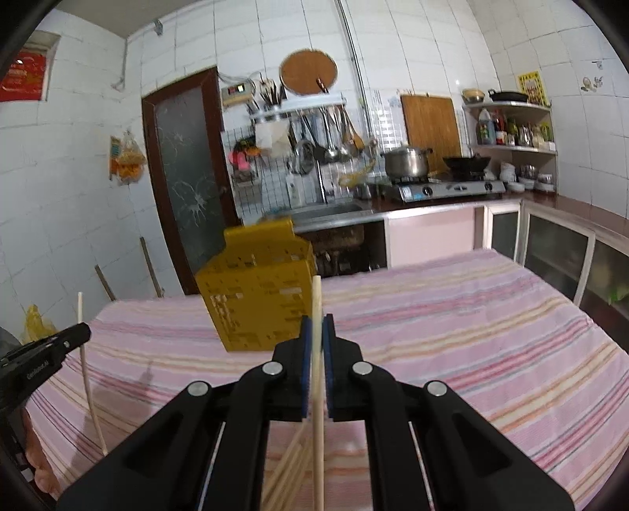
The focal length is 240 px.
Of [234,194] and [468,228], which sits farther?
[234,194]

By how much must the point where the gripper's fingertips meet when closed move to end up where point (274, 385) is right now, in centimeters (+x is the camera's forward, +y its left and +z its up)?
(-6.1, 1.4, -0.4)

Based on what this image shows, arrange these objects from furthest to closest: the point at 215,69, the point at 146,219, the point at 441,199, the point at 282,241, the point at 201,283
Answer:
the point at 146,219 > the point at 215,69 > the point at 441,199 > the point at 282,241 > the point at 201,283

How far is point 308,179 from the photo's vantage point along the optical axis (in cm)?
144.8

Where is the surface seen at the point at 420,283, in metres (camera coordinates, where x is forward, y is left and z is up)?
(0.402, -0.186, -0.045)

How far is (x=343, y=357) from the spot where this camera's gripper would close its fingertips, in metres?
0.05

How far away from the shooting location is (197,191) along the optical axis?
1.51 m

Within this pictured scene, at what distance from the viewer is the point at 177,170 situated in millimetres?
1446

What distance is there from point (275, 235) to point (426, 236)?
0.97 m

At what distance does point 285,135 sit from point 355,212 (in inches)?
26.43

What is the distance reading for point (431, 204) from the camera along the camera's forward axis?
102.2 centimetres

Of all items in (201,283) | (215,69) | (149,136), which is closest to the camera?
(201,283)

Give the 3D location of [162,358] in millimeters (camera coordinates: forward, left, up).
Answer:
(314, 251, -164)

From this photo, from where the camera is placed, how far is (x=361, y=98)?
1309 mm

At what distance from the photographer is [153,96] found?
1201 mm

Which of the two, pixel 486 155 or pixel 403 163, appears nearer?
pixel 403 163

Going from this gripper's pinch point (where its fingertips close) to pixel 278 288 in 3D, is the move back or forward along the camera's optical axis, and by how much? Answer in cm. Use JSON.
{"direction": "forward", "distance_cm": 15.9}

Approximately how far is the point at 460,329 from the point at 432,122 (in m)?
1.62

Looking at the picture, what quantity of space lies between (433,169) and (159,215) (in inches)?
79.71

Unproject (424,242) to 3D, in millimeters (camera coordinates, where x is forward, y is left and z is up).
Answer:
(1112, -538, 79)

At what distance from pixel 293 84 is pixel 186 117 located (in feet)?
2.55

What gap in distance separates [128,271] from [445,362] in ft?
6.20

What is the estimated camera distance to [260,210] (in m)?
1.56

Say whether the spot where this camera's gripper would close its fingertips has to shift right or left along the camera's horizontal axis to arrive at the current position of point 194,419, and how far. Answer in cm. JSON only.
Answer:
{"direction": "left", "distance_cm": 3.3}

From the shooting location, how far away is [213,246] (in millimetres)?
1658

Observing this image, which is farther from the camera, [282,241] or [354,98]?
[354,98]

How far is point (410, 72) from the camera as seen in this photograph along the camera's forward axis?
1.24m
